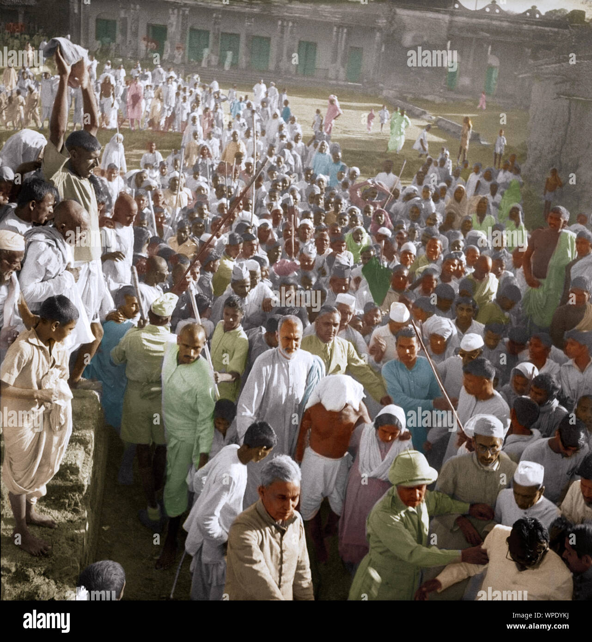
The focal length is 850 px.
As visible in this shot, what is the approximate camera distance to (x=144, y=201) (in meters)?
8.01

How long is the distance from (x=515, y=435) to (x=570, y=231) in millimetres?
3307

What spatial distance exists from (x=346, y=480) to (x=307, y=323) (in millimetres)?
1290

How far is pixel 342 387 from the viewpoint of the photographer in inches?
195

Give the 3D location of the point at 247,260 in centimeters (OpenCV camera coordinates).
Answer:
(-38, -48, 672)

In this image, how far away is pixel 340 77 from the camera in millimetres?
10258

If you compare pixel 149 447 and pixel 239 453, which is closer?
pixel 239 453

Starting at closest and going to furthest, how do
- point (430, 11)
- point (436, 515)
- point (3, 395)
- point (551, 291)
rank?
point (3, 395) < point (436, 515) < point (551, 291) < point (430, 11)

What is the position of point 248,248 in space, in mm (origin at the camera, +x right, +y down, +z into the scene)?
(-396, -611, 7137)

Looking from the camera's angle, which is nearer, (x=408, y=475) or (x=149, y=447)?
(x=408, y=475)

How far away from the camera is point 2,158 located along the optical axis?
571 cm

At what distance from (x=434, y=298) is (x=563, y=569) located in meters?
2.93

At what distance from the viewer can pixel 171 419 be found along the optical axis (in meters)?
5.05

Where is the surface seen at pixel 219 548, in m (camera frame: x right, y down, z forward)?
(-0.39, 1.17, 4.36)

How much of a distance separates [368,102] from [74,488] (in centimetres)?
725

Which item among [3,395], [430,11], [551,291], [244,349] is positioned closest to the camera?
[3,395]

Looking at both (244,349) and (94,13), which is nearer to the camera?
(244,349)

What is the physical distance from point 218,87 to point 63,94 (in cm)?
460

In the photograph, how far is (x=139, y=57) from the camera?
844 cm

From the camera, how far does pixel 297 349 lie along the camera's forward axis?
516 cm

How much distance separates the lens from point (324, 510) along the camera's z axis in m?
5.35

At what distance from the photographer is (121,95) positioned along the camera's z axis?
8.21m

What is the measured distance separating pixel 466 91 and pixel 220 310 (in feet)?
19.9
